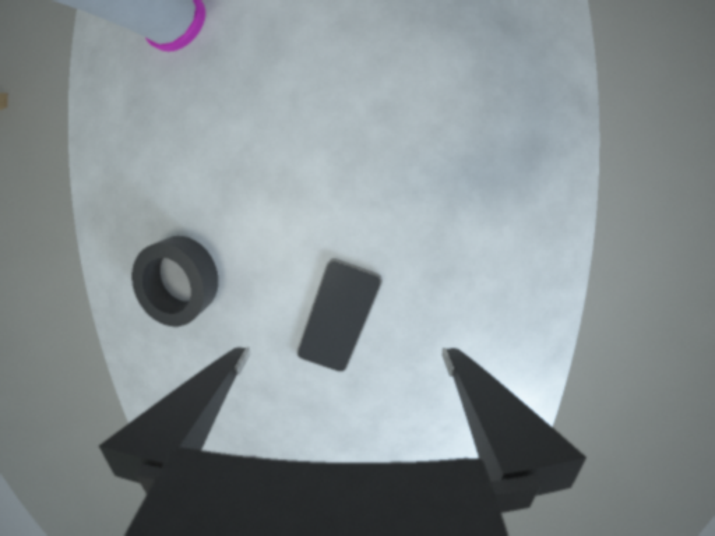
Going straight from the spot at pixel (383, 161) to the phone at pixel (338, 314) covers 19.9 cm.
The distance from the spot at pixel (542, 119) to the spot at pixel (577, 349) is 145.0 cm.
The spot at pixel (612, 164) has a depth from the camera of 120.6 cm.
A straight line from the spot at pixel (665, 87) to the spot at pixel (266, 321) would be 190.3 cm long.
Given the spot at pixel (577, 349) and the phone at pixel (338, 314), the farther one from the lens is the spot at pixel (577, 349).
Measured from the camera, the spot at pixel (542, 119) is 38.2 cm away.
The depth of the spot at pixel (665, 87) is 107.6 cm.
